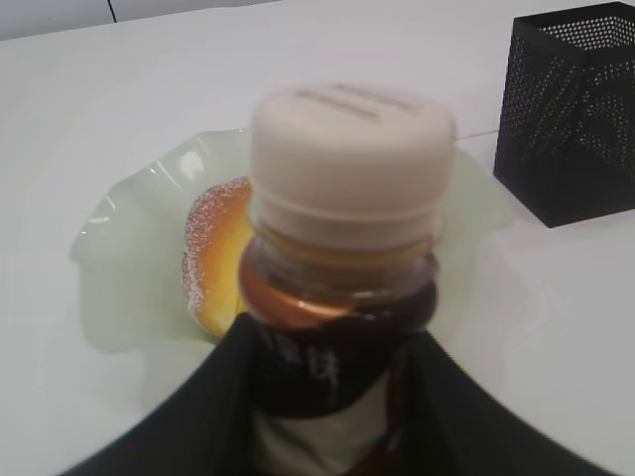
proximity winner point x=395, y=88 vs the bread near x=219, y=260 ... The bread near x=219, y=260.
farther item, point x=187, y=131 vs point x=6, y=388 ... Point x=187, y=131.
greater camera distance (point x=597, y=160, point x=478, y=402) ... Point x=597, y=160.
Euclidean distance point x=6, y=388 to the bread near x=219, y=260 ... 128 millimeters.
